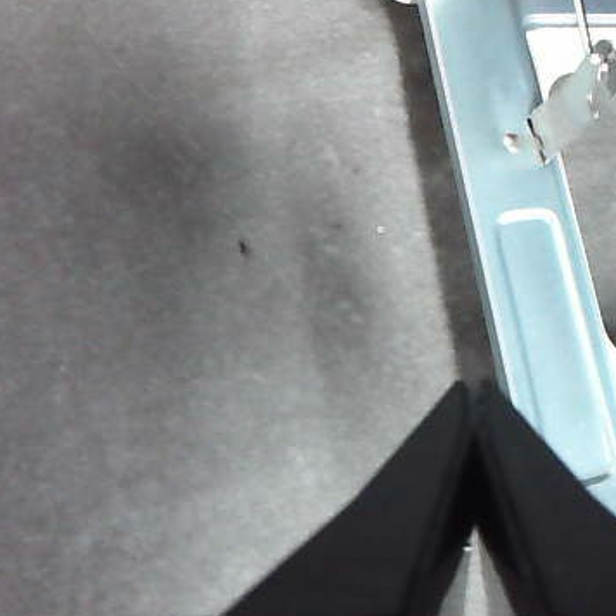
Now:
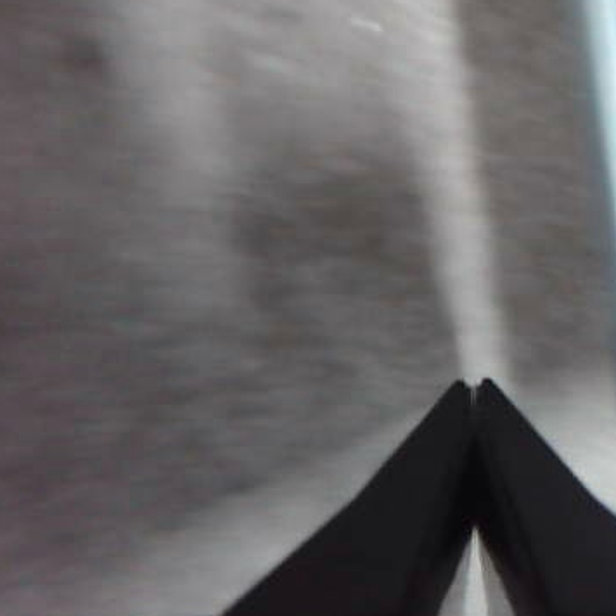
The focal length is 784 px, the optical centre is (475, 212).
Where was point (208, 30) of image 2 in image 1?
[298, 234]
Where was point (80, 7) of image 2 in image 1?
[239, 226]
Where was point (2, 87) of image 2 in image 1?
[203, 263]
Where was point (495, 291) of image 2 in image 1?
[455, 373]
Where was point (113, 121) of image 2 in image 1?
[251, 278]
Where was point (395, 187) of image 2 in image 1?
[394, 312]
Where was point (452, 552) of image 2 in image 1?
on the gripper
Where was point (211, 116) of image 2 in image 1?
[298, 275]
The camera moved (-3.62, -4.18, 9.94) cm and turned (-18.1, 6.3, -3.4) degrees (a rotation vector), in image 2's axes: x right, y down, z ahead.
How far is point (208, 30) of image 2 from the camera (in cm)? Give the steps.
In image 1: (298, 234)
Lens distortion: small
Corrected for the turn = (298, 234) rotated by (18.1, -6.3, 3.4) degrees = (200, -38)
Parallax in y = -38 - 30 = -68 px
Pixels from centre = -38 - 212 = -250 px
Depth = (focal length * move down - pixels from centre * move ahead) / parallax = (784 * (-4.18) - (-250) * 9.94) / (-68) = (-3277.12 - (-2485)) / (-68) = -792.12 / (-68) = 11.6 cm
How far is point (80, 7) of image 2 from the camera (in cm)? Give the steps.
In image 1: (239, 226)
Lens distortion: small
Corrected for the turn = (239, 226) rotated by (18.1, -6.3, 3.4) degrees = (133, -52)
Parallax in y = -52 - 7 = -59 px
Pixels from centre = -52 - 212 = -264 px
Depth = (focal length * move down - pixels from centre * move ahead) / parallax = (784 * (-4.18) - (-264) * 9.94) / (-59) = (-3277.12 - (-2624.16)) / (-59) = -652.96 / (-59) = 11.1 cm
